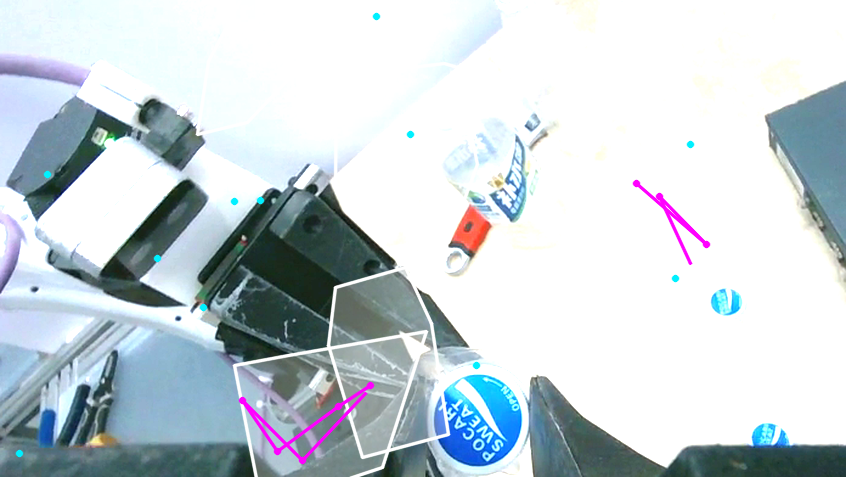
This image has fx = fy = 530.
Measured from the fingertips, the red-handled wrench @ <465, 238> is 443 millimeters away.
